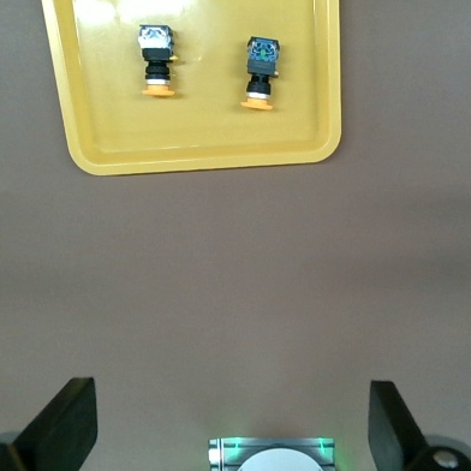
### left shift needed to align gripper with the yellow tray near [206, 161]?
[A] No
[B] Yes
B

### Moving forward 200mm along where it's aimed, does the hand stay short of the yellow tray?
[A] No
[B] Yes
B

